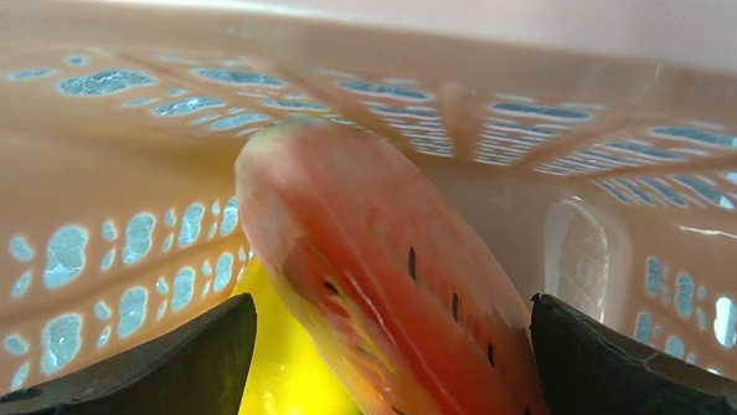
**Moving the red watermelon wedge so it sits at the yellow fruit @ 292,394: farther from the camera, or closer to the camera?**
Farther

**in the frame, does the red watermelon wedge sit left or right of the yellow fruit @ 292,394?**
Right

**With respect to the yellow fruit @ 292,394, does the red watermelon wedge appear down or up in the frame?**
Up

